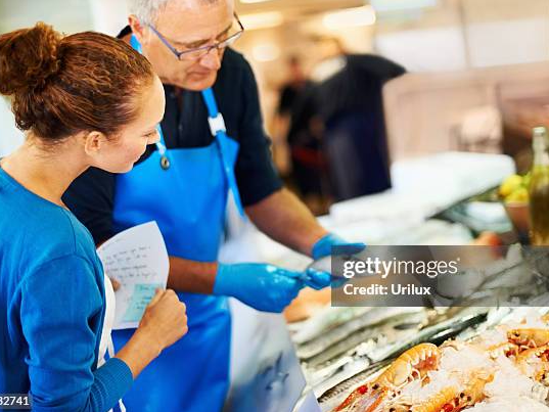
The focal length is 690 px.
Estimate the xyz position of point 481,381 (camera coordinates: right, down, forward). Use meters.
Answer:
(0.40, 0.34, 1.32)

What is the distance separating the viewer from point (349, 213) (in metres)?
2.01

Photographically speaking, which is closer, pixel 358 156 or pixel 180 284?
pixel 180 284

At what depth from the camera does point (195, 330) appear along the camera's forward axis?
1568 mm

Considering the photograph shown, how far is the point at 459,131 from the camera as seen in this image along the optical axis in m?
1.72

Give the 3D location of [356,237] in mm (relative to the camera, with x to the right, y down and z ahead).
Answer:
(207, 80, 1743)

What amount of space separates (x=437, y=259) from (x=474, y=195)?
505mm

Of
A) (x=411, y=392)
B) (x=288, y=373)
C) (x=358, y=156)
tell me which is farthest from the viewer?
(x=358, y=156)

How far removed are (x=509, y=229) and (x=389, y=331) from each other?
1.32ft

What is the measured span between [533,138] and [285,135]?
74cm

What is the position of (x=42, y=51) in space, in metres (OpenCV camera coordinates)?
(-0.34, -0.23, 1.01)

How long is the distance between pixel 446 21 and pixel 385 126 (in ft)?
1.19

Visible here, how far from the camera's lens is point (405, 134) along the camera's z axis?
1725mm

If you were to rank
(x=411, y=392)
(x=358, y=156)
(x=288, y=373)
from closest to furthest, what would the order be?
(x=411, y=392), (x=288, y=373), (x=358, y=156)

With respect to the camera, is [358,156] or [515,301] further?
[358,156]

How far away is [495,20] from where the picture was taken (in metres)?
1.52

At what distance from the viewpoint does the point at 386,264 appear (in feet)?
4.68

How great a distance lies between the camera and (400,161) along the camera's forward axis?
1.79 m

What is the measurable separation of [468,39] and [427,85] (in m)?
0.14

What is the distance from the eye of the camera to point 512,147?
1.68 metres

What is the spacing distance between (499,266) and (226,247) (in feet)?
2.10

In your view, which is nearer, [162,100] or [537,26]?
[162,100]

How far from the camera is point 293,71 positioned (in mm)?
1872
